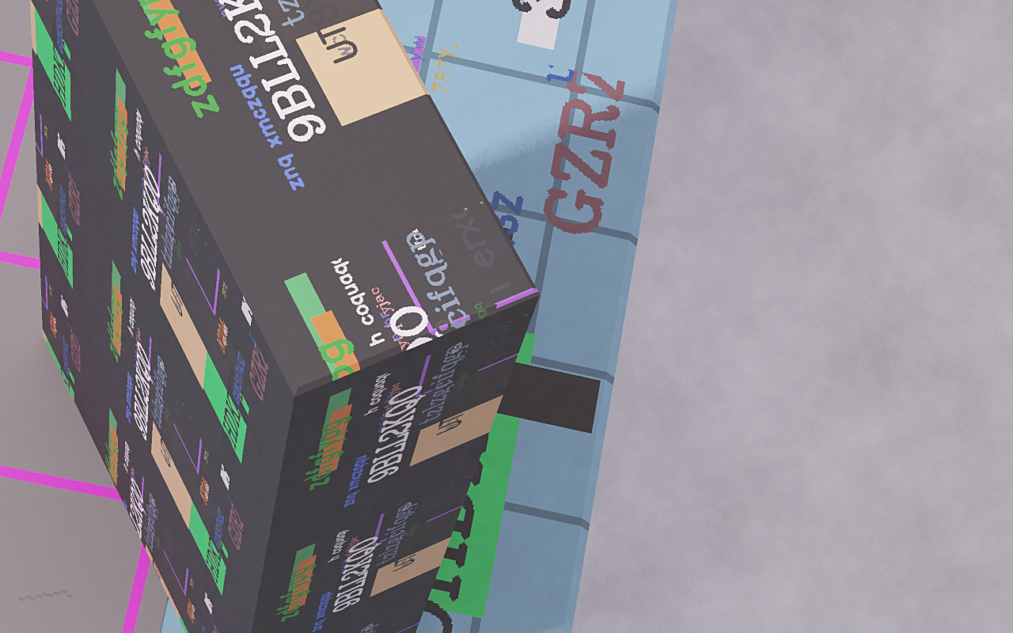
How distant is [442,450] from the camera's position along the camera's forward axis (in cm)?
40.8

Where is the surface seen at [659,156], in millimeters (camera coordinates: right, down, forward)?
(74, -77, 1286)

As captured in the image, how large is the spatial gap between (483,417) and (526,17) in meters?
0.19

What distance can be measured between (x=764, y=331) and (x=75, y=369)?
772 mm

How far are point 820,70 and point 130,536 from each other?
2.787ft

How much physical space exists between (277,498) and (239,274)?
0.04 metres

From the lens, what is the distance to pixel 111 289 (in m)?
0.45

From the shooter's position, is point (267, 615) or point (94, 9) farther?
point (267, 615)

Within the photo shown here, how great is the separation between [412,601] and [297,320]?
13.5 cm

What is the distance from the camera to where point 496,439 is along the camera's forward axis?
537 mm

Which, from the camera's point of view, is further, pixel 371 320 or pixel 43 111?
pixel 43 111

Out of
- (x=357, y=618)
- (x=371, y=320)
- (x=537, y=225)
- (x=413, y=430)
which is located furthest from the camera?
(x=537, y=225)

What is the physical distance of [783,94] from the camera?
4.299 ft

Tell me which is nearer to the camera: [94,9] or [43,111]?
[94,9]

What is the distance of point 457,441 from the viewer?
0.41m

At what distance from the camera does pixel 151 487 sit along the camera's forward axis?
48.3 cm

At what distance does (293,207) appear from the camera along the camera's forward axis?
14.35 inches

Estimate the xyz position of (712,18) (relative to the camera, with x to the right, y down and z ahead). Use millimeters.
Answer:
(102, -148, 1323)

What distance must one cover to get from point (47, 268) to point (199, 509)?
72 mm

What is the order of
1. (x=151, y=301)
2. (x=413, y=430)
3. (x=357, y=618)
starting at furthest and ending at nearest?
(x=357, y=618)
(x=151, y=301)
(x=413, y=430)

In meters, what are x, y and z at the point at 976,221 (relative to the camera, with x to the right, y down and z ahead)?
(0.229, -0.046, 1.296)

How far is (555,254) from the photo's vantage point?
0.56 meters

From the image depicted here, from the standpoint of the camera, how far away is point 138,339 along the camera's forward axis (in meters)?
0.44
